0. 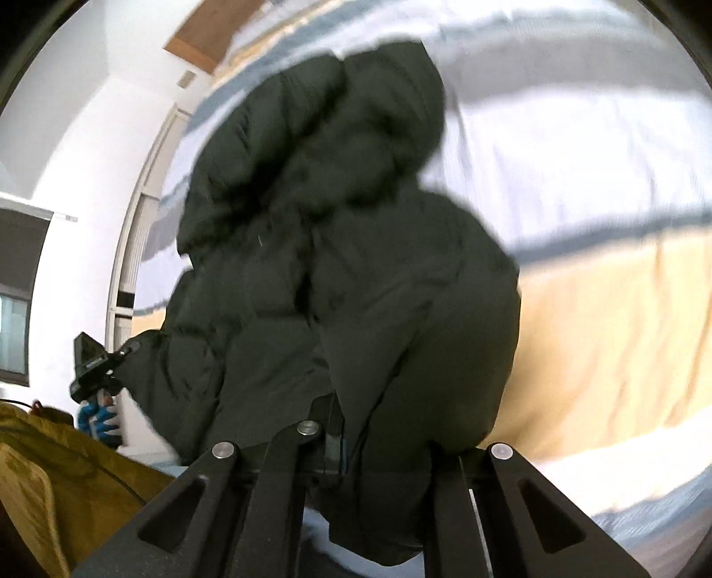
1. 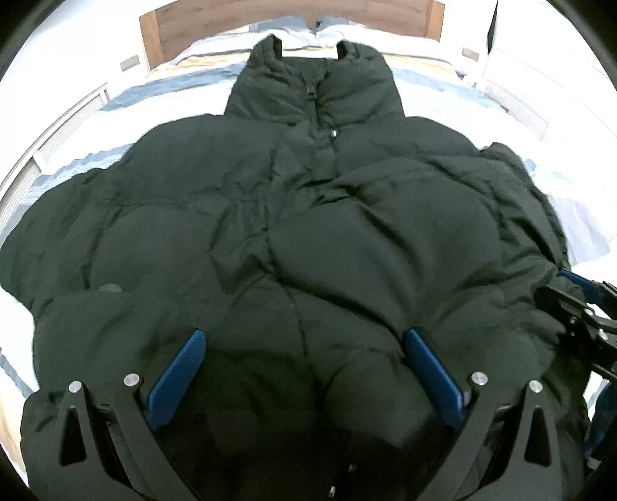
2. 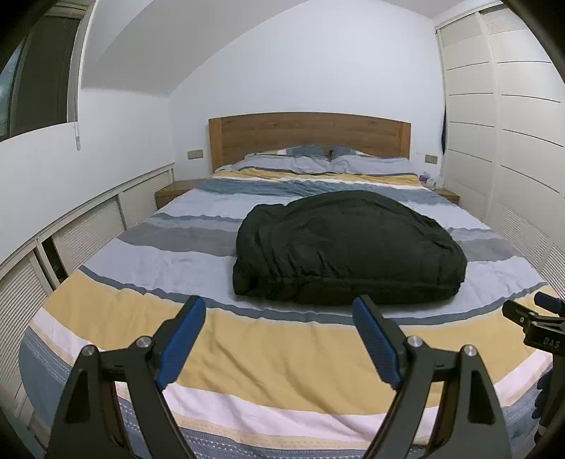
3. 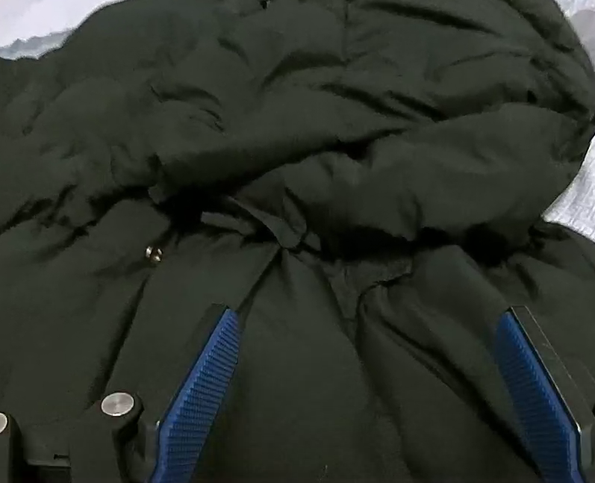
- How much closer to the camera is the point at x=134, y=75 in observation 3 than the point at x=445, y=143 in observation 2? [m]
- 1.213 m
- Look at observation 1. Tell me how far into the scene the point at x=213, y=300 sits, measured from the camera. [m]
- 0.111 m
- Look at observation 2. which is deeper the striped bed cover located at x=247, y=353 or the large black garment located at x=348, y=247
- The large black garment
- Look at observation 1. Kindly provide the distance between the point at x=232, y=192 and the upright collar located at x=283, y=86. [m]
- 0.185 m
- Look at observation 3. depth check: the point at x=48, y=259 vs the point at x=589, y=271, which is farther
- The point at x=48, y=259
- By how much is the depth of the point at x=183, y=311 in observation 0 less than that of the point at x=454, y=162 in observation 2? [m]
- 1.156 m
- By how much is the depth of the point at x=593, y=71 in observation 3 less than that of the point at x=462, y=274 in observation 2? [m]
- 0.144 m
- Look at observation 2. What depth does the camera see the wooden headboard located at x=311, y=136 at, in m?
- 1.712 m
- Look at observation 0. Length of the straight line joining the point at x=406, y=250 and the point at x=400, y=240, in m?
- 0.012 m
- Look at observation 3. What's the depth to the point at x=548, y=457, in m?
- 0.069 m
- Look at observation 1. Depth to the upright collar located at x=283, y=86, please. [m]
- 0.242 m
